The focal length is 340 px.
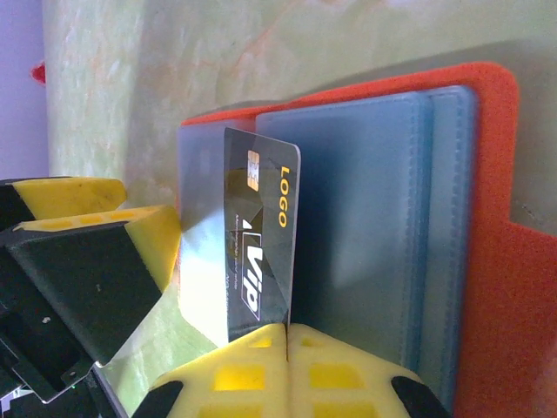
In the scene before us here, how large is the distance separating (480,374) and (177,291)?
153 millimetres

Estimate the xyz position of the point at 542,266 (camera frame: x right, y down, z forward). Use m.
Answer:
(0.050, 0.011, 0.065)

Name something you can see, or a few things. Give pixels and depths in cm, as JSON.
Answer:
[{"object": "orange card holder", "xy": [496, 261], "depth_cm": 6.9}, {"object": "dark credit card", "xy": [257, 235], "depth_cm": 10.7}]

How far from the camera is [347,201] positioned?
0.290ft

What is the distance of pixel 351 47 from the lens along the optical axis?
0.10m

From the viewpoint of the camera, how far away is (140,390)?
24.5 cm

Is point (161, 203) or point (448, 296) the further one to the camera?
point (161, 203)

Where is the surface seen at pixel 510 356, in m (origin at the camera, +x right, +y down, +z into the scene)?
(0.047, 0.030, 0.069)

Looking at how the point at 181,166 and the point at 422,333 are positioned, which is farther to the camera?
the point at 181,166

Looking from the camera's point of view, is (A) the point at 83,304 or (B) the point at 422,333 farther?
(A) the point at 83,304

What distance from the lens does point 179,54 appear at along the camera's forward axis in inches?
6.77

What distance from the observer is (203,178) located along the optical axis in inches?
6.16

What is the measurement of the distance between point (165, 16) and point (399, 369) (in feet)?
0.65

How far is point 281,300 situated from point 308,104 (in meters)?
0.06

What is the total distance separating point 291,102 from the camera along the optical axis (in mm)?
115

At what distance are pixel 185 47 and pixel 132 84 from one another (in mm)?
75

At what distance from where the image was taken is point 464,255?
71 millimetres

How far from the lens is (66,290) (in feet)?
0.39
